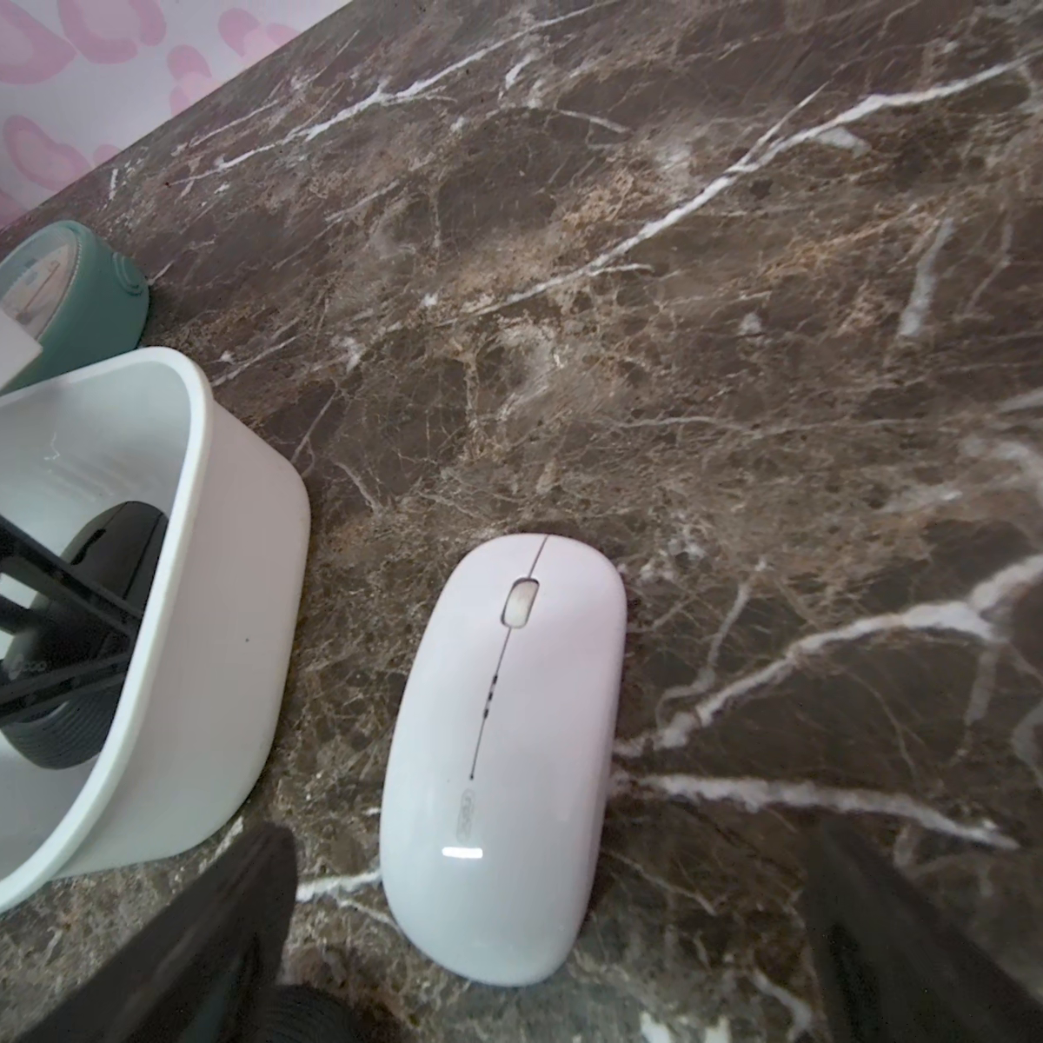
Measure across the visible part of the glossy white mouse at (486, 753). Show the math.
Physical span: about 5.8 cm
Opposite edges: (392, 740), (609, 772)
Apparent span = sqrt((609 - 392)^2 + (772 - 740)^2) = 219 px
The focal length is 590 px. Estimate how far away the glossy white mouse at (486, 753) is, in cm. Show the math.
Distance from the camera = focal length * physical span / apparent span = 590 * 5.8 / 219 = 15.6 cm
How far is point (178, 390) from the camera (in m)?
0.215
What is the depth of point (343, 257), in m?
0.299
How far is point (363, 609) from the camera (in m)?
0.216
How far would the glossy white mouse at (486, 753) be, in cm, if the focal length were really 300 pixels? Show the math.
Distance from the camera = focal length * physical span / apparent span = 300 * 5.8 / 219 = 7.9 cm
